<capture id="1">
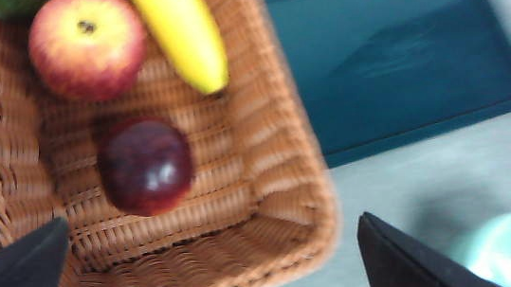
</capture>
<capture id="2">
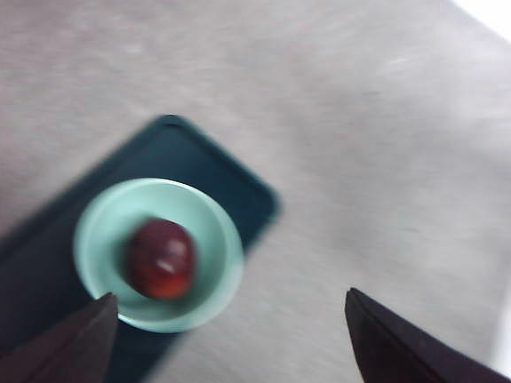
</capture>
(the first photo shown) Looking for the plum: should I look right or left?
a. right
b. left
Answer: b
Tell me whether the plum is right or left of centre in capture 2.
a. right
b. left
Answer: b
